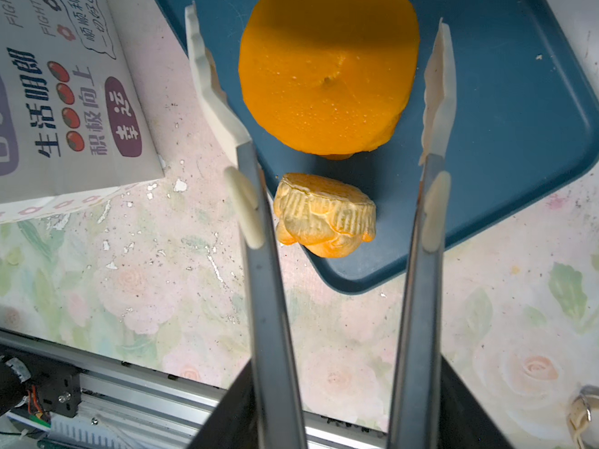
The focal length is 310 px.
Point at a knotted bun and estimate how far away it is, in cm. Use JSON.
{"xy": [323, 220], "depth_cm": 22.2}
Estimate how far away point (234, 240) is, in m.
0.34
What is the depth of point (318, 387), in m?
0.34
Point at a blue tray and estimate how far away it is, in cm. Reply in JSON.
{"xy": [512, 97], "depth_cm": 25.5}
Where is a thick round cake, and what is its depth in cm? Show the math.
Pixel: (328, 97)
Edge pixels: (244, 31), (415, 74)
Size in pixels = sqrt((415 - 244)**2 + (74 - 31)**2) = 176 px
Actual size ~ 11.1 cm
Depth = focal length * actual size / size in pixels = 310 * 11.1 / 176 = 19.6 cm
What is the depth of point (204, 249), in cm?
34.4
